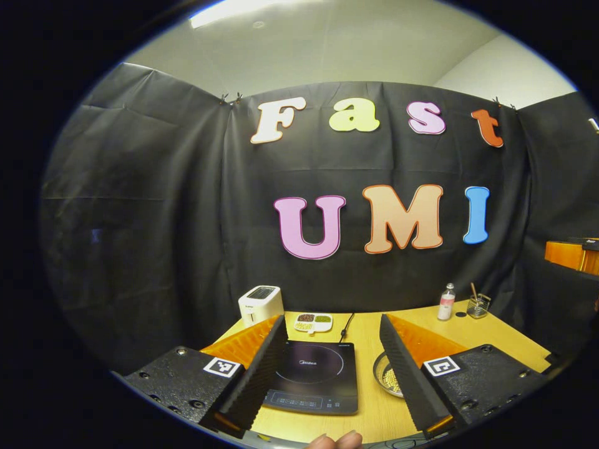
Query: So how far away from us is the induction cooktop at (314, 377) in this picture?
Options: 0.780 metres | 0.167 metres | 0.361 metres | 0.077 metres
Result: 0.361 metres
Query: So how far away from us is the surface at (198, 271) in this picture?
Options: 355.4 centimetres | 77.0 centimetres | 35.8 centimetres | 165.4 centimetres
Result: 77.0 centimetres
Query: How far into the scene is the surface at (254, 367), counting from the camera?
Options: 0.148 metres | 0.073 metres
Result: 0.073 metres
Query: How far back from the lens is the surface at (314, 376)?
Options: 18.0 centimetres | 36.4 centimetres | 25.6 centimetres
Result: 36.4 centimetres
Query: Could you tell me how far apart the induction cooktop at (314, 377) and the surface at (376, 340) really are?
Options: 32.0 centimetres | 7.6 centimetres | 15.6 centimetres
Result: 32.0 centimetres
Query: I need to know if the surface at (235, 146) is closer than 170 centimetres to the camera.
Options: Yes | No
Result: Yes
